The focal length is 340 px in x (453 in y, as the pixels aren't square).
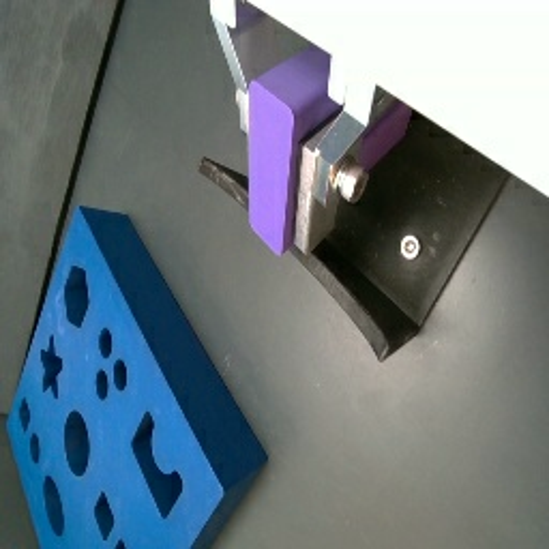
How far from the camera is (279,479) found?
9.38 inches

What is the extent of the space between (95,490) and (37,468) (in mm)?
104

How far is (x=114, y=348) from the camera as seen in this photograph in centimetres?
26.4

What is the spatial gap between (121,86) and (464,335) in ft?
1.163

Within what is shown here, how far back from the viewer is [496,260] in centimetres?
17.0

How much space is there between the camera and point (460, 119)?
6.7cm

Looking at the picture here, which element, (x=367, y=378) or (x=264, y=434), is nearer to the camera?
(x=367, y=378)

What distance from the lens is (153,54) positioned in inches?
12.63

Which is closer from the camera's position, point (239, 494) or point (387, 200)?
point (387, 200)

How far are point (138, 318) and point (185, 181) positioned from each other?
99mm

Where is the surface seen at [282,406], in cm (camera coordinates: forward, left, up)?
(23.8, -1.0, -6.9)

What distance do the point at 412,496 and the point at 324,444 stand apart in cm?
5.5

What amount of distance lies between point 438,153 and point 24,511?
52.9 centimetres

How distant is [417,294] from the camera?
18.3cm

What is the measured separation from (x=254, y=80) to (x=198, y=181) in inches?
6.94

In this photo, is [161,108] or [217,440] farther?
[161,108]

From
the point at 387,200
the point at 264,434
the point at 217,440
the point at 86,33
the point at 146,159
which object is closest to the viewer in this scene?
the point at 387,200

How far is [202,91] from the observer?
285 millimetres

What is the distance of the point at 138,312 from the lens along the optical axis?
258mm

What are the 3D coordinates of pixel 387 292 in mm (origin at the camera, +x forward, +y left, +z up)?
(192, -68, -7)

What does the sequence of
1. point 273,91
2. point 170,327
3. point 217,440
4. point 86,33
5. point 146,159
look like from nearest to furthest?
point 273,91 → point 217,440 → point 170,327 → point 146,159 → point 86,33

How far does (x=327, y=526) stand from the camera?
218mm

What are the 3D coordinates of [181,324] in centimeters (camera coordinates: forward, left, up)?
(28.1, 7.3, -3.0)
